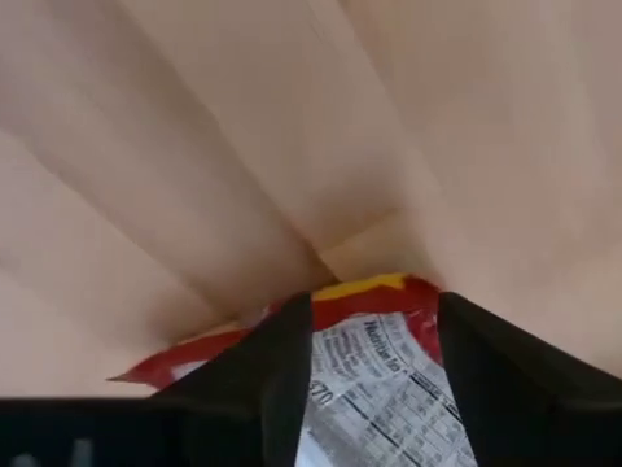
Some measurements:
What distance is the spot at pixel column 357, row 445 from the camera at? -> About 12.9 centimetres from the camera.
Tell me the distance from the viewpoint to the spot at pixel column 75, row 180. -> Roughly 11.8 centimetres.
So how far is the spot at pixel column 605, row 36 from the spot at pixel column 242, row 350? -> ~10.8 centimetres
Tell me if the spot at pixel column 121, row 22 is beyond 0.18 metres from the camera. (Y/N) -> N
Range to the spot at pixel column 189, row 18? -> Close to 9.4 centimetres.
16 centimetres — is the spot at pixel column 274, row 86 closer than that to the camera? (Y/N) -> Y
